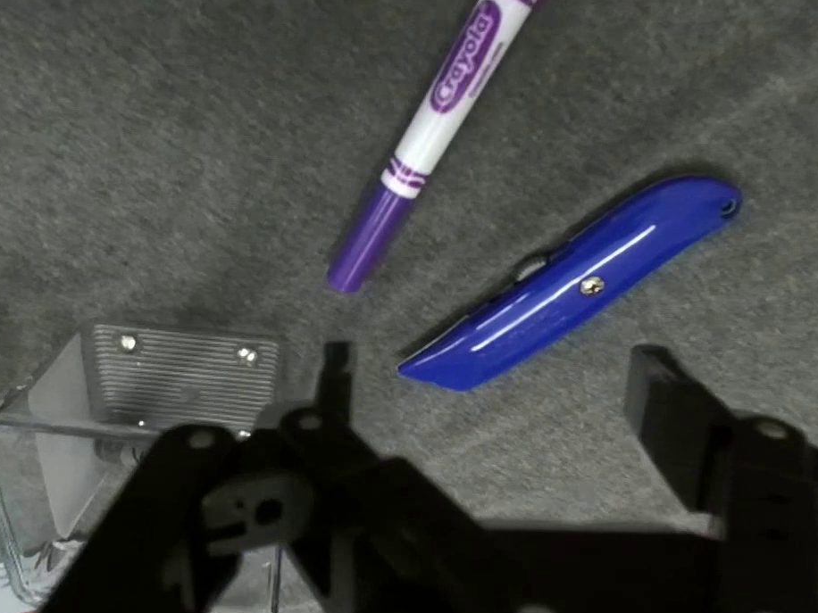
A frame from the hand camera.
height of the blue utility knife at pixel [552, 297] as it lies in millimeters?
16 millimetres

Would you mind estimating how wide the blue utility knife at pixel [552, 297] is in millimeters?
29 millimetres

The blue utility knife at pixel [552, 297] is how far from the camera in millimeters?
250 millimetres

